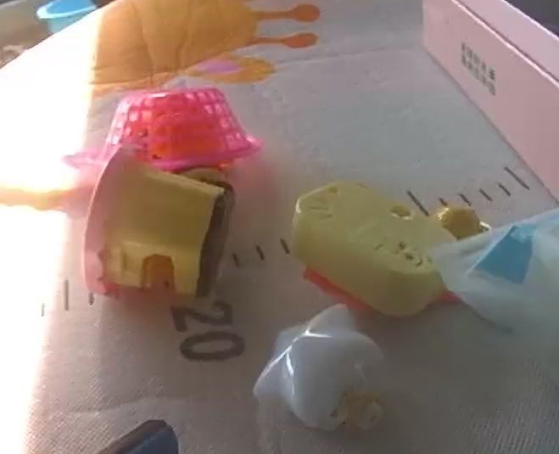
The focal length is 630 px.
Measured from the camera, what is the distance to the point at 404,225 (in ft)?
0.702

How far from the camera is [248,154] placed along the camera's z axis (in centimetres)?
31.3

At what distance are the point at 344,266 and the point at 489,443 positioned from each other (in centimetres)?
7.2

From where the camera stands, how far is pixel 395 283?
195 millimetres

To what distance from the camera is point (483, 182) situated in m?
0.273

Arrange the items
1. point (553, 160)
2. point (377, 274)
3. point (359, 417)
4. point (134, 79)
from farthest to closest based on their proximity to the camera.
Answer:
point (134, 79)
point (553, 160)
point (377, 274)
point (359, 417)

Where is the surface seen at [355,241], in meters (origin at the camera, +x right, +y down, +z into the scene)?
(0.024, 0.005, 0.203)

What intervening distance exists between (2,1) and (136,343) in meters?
2.488

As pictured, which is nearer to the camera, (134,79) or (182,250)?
(182,250)

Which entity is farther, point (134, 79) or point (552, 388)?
point (134, 79)

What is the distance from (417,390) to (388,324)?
0.030 m

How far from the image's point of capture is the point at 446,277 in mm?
182

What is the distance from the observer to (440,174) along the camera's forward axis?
282 millimetres

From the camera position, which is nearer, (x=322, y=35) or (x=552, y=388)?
(x=552, y=388)

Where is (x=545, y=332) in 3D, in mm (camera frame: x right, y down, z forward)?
(76, 30, 171)

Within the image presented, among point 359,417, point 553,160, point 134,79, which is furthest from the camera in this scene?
point 134,79

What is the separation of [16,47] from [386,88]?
2.080 meters

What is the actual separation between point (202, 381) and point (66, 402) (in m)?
0.046

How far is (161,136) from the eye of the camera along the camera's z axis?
0.264 m

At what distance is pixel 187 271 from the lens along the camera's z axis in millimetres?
214

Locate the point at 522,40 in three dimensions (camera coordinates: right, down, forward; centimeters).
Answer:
(10.6, -8.5, 26.1)

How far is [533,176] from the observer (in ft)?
0.896

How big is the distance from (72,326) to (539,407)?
16.3 cm
